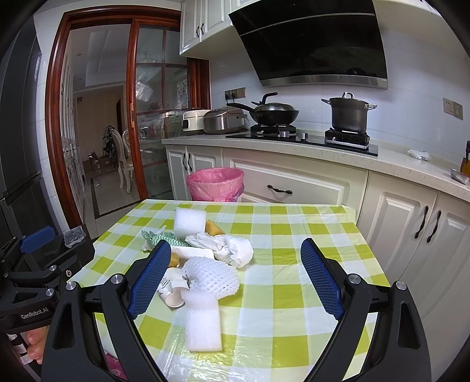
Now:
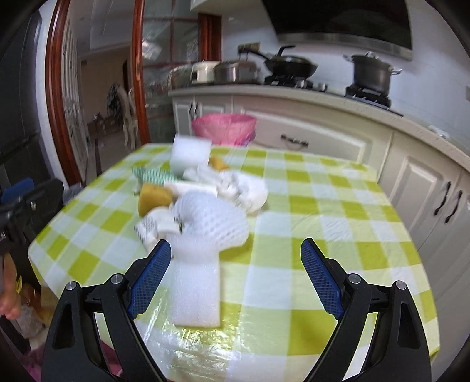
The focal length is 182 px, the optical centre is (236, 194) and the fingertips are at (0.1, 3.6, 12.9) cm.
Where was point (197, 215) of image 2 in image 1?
[200, 276]
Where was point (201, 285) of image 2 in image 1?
[206, 323]
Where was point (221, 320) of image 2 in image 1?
[223, 346]
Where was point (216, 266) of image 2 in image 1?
[216, 310]
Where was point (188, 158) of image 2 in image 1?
[188, 227]
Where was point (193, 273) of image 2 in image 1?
[200, 316]
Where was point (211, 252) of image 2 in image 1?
[212, 301]
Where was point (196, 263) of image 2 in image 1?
[202, 309]
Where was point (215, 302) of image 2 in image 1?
[217, 334]
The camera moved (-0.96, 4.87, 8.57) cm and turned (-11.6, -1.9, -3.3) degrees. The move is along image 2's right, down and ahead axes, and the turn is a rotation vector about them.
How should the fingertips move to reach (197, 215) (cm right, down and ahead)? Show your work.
In image 1: (200, 276)
Lens distortion: too large to triangulate
Depth by eye ≈ 20.8 cm
Right of the camera = (x - centre x) * depth / focal length = (197 - 236) * 20.8 / 182 = -4.5 cm
Down from the camera = (y - centre y) * depth / focal length = (215 - 194) * 20.8 / 182 = 2.4 cm
From the fingertips = (right, down, depth) - fingertips = (-4.5, 2.4, 20.8) - (0.1, 3.6, 12.9) = (-4.6, -1.2, 7.9) cm
Between the fingers? no
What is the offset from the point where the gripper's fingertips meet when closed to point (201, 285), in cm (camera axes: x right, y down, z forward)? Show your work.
In image 1: (206, 323)
Lens distortion: too large to triangulate
Depth by eye ≈ 17.1 cm
Right of the camera ≈ -3.7 cm
Down from the camera ≈ 9.6 cm
From the fingertips = (right, down, depth) - fingertips = (-3.7, 9.6, 17.1) - (0.1, 3.6, 12.9) = (-3.8, 6.0, 4.2) cm
Between the fingers? no
